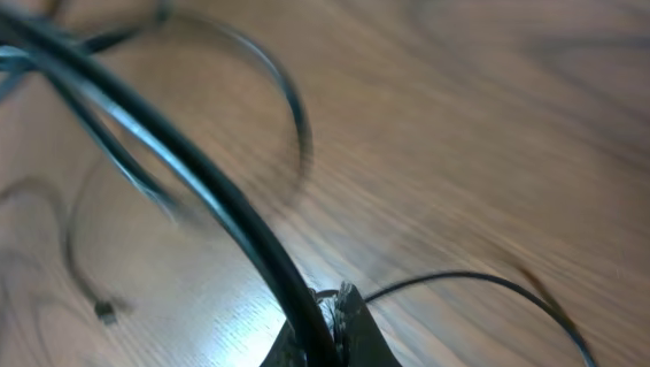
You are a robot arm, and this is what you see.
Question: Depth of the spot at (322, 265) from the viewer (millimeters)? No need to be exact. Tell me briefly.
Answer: The spot at (322, 265) sits 314 millimeters from the camera.

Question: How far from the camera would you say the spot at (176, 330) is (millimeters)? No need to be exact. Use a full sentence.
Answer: From the viewpoint of this photo, the spot at (176, 330) is 353 millimeters away.

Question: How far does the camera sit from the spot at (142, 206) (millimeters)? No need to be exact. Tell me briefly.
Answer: The spot at (142, 206) sits 389 millimeters from the camera.

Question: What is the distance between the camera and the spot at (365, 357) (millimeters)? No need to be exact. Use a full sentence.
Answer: The distance between the lens and the spot at (365, 357) is 61 millimeters.

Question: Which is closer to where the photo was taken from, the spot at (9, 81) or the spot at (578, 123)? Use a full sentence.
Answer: Looking at the spot at (9, 81) and the spot at (578, 123), what sits nearer the lens is the spot at (578, 123).

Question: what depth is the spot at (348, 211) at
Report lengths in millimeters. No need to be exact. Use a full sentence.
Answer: From where the picture was taken, the spot at (348, 211) is about 313 millimeters away.

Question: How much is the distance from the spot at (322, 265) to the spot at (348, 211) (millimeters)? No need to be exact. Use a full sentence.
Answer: The spot at (348, 211) lies at a distance from the spot at (322, 265) of about 51 millimeters.

